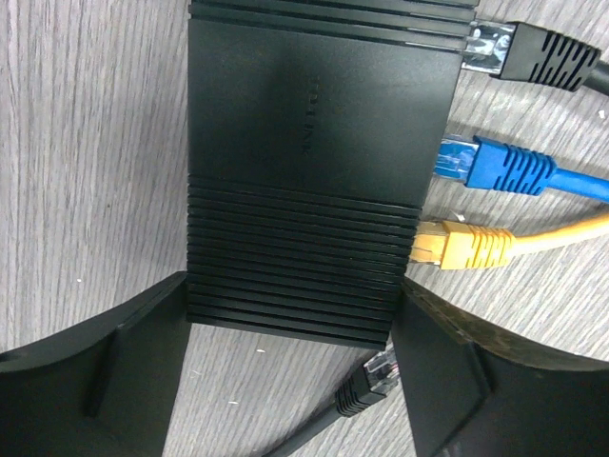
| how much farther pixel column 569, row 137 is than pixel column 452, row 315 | 2.6cm |
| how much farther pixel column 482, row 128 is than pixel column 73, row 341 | 4.5cm |
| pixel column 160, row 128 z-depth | 13.3cm |
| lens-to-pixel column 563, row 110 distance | 12.3cm |
